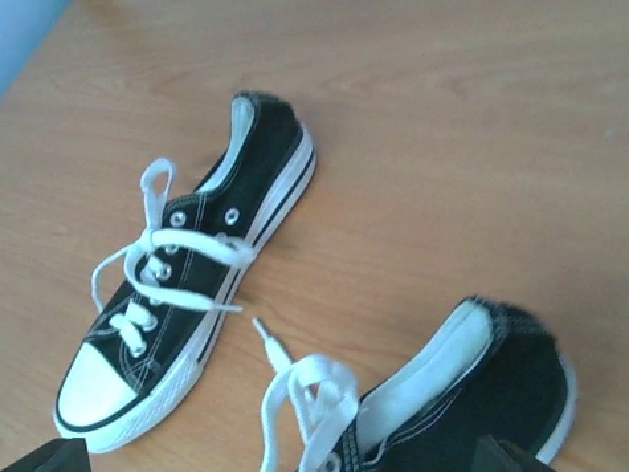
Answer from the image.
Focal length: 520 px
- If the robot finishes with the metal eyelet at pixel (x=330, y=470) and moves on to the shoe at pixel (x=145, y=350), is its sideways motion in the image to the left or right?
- Left
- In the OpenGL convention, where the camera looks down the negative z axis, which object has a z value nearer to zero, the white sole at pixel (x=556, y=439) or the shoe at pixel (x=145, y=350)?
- The white sole
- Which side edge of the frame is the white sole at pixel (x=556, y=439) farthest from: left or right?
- Left
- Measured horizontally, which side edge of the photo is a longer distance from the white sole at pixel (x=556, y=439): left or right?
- Left
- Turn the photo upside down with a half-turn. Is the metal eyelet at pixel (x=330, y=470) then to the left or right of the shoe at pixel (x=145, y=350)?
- Left
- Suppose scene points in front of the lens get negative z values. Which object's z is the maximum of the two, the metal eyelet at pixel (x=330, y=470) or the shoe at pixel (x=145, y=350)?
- The metal eyelet
